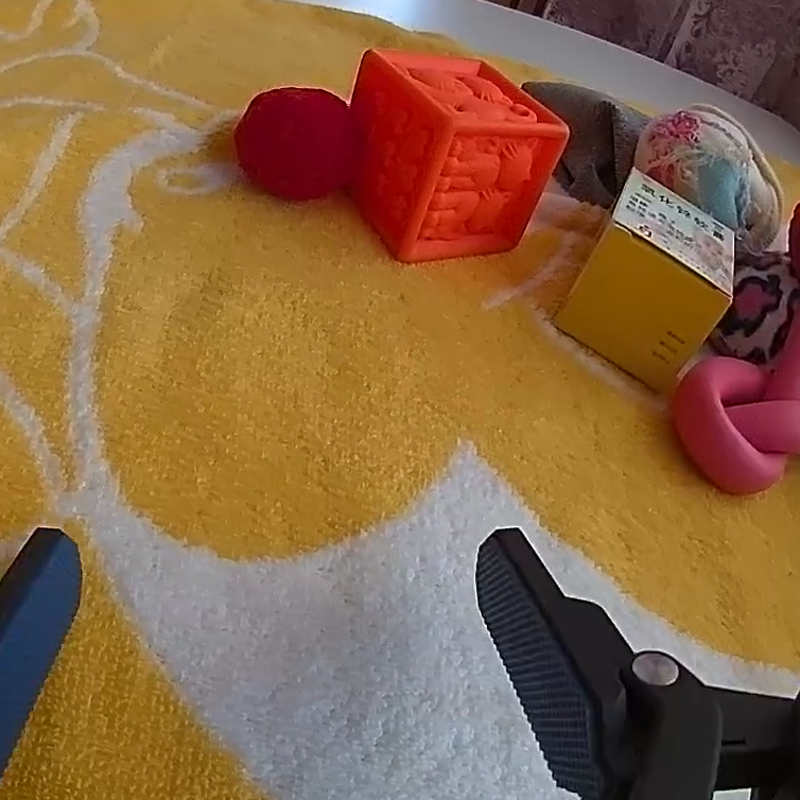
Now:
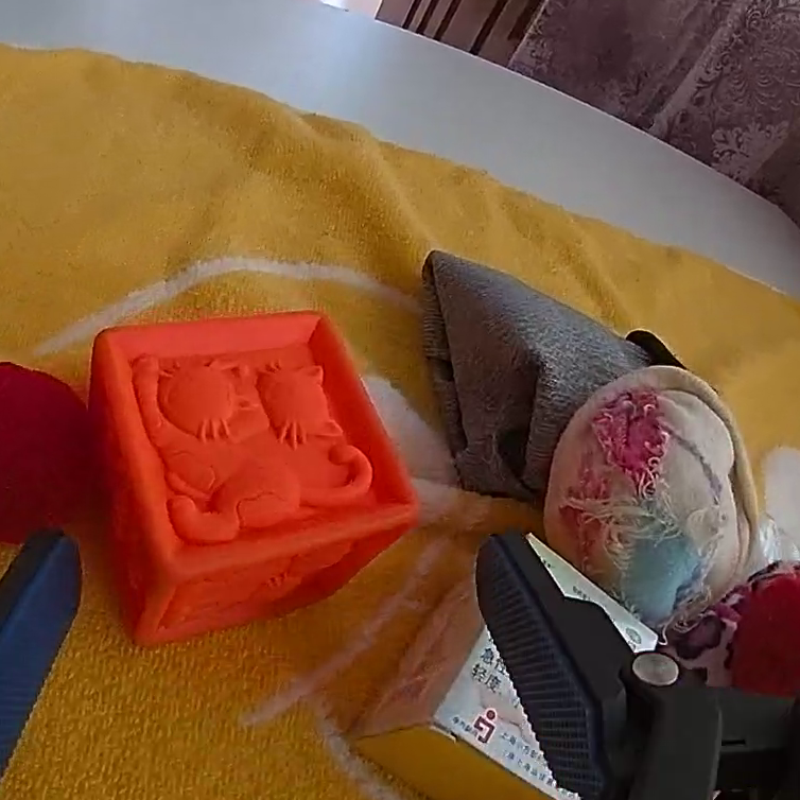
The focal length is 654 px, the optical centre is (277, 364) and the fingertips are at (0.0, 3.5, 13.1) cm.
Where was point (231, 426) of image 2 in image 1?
[456, 89]
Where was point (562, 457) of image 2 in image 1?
[640, 156]
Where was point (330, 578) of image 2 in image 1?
[518, 211]
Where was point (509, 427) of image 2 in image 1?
[601, 162]
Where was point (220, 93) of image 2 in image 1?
[346, 17]
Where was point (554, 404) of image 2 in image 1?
[626, 132]
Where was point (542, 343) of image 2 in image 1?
[610, 101]
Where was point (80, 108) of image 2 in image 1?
[250, 21]
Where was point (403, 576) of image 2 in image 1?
[557, 245]
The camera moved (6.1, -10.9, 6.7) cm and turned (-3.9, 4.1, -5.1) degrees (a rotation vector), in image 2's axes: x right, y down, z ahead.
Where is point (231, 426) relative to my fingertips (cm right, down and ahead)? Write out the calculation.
Match in image 1: (456, 89)
Lens distortion: too large to triangulate
Depth ≈ 12.2 cm
Right of the camera = (x - centre x) · depth / focal length = (231 - 277) · 12.2 / 654 = -0.9 cm
Down from the camera = (y - centre y) · depth / focal length = (426 - 364) · 12.2 / 654 = 1.2 cm
From the fingertips = (right, down, depth) - fingertips = (-0.9, 1.2, 12.2) - (0.0, 3.5, 13.1) = (-0.9, -2.3, -0.9) cm
Between the fingers? no
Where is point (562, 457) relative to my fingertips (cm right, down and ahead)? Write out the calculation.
Match in image 1: (640, 156)
Lens distortion: too large to triangulate
Depth ≈ 15.4 cm
Right of the camera ≈ 7.3 cm
Down from the camera ≈ 2.4 cm
From the fingertips = (right, down, depth) - fingertips = (7.3, 2.4, 15.4) - (0.0, 3.5, 13.1) = (7.3, -1.1, 2.3) cm
Between the fingers? no
